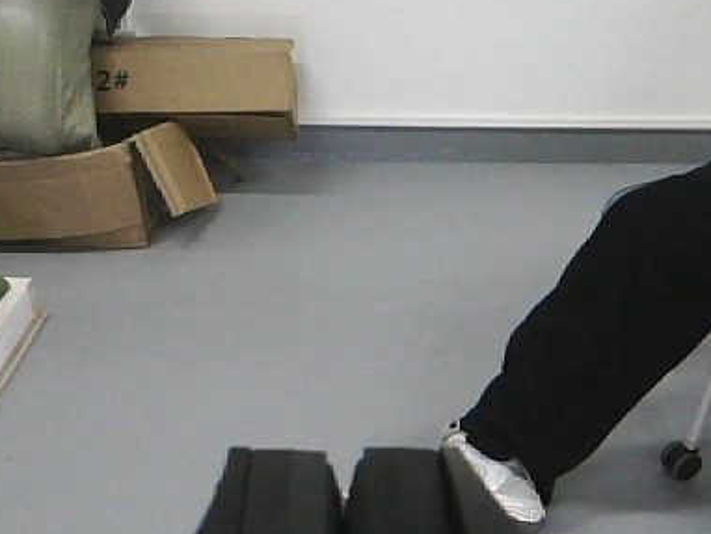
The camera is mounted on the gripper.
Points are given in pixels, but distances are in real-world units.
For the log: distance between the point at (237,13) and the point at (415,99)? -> approximately 0.52 m
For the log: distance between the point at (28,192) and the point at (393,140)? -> approximately 0.99 m
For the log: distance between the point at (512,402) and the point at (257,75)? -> approximately 1.19 m
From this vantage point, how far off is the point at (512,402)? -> approximately 1.31 m
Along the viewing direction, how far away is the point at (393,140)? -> approximately 2.54 m
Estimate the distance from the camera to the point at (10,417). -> approximately 1.58 m
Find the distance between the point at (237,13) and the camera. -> approximately 2.39 m
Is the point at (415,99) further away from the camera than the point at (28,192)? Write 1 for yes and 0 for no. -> 1
